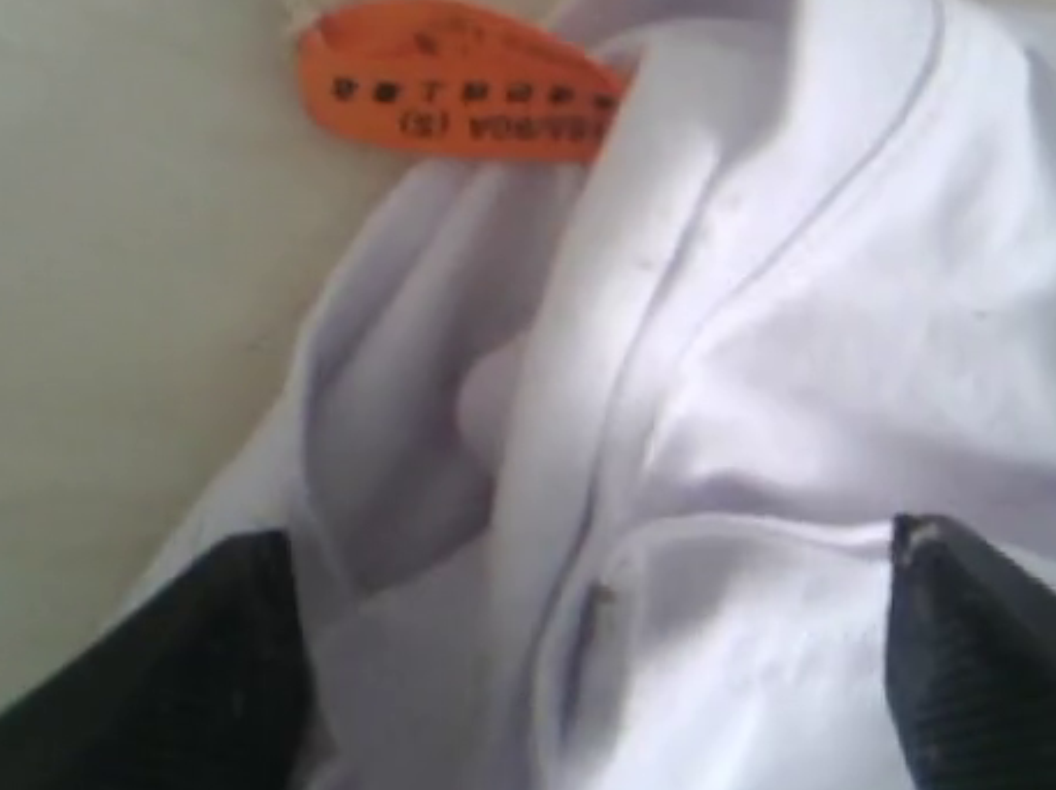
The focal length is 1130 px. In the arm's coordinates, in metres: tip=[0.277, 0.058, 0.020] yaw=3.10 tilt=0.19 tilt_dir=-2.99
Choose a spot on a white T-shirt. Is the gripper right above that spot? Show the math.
White T-shirt: at (900, 246)
Spot straight below the gripper: (590, 604)
Offset right in the picture ≈ 0.042 m
Offset up in the picture ≈ 0.032 m
Picture right, in the arm's axes = (cos(yaw), sin(yaw)) = (cos(3.10), sin(3.10)) = (-0.999, 0.042)
Picture up, in the arm's axes = (-sin(yaw), cos(yaw)) = (-0.042, -0.999)
Move = offset right × picture right + offset up × picture up = 0.042 × (-0.999, 0.042) + 0.032 × (-0.042, -0.999) = (-0.043, -0.030) m
New position = tip + move = (0.277, 0.058) + (-0.043, -0.030) = (0.234, 0.028) m
Length of the move = √((-0.043)² + (-0.030)²) = 0.052 m
Lined up (within 0.02 m)? 0.052 ≥ 0.02, so no
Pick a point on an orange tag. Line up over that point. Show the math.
Orange tag: at (433, 77)
Spot straight below the gripper: (590, 604)
Offset right in the picture ≈ -0.013 m
Offset up in the picture ≈ 0.051 m
Picture right, in the arm's axes = (cos(yaw), sin(yaw)) = (cos(3.10), sin(3.10)) = (-0.999, 0.042)
Picture up, in the arm's axes = (-sin(yaw), cos(yaw)) = (-0.042, -0.999)
Move = offset right × picture right + offset up × picture up = -0.013 × (-0.999, 0.042) + 0.051 × (-0.042, -0.999) = (0.011, -0.051) m
New position = tip + move = (0.277, 0.058) + (0.011, -0.051) = (0.288, 0.007) m
Length of the move = √(0.011² + (-0.051)²) = 0.052 m
Lined up already (within 0.02 m)? 0.052 ≥ 0.02, so no
